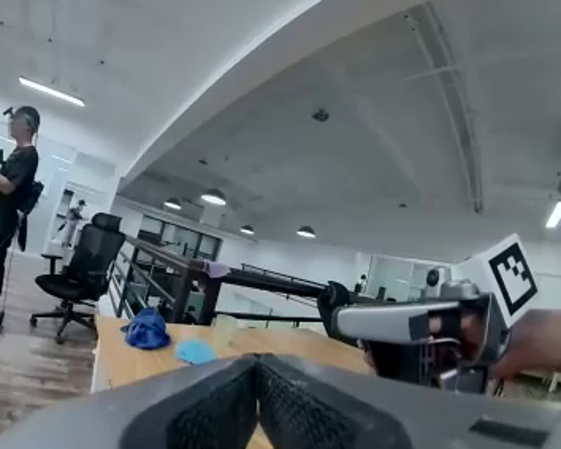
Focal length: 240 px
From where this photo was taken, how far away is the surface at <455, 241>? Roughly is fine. 4.9 m
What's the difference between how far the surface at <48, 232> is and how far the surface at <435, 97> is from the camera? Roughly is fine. 1.0 m
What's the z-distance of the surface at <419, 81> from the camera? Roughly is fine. 2.3 m
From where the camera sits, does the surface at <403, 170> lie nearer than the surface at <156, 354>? no
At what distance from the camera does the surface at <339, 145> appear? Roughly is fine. 3.7 m
